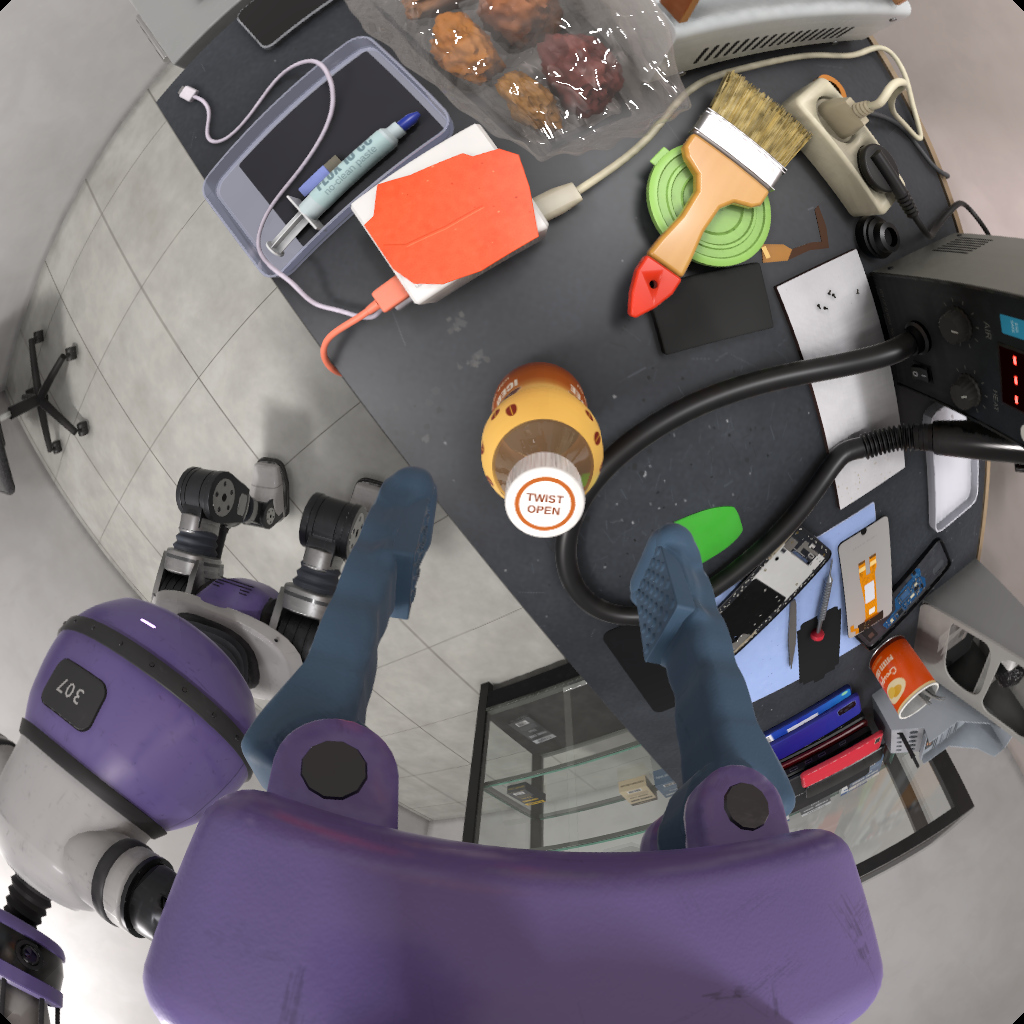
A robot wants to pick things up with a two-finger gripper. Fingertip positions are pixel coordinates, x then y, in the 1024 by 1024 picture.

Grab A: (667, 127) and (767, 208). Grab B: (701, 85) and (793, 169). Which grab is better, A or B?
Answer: A

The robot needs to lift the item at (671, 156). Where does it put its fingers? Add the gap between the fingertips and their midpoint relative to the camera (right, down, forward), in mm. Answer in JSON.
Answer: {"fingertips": [[672, 127], [748, 218]], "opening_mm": 81, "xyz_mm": [133, -226, 202]}

